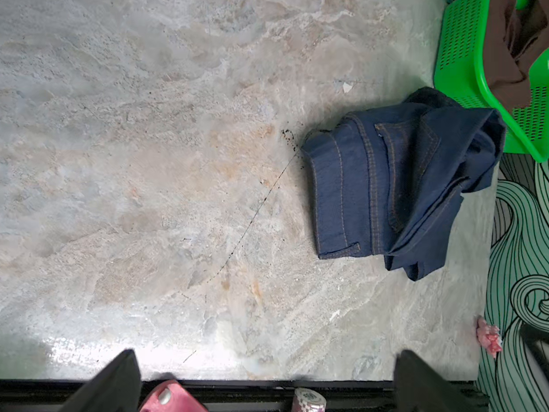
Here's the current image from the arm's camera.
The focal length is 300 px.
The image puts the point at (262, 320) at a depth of 37.0 centimetres.
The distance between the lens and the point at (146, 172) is 28.9 centimetres.
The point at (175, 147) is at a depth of 30.5 centimetres.
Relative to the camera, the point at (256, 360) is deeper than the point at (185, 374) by 5.0 centimetres.
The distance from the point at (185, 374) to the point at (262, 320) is 10.1 centimetres.
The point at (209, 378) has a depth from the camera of 33.1 centimetres.
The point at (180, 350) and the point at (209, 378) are 4.9 centimetres apart.
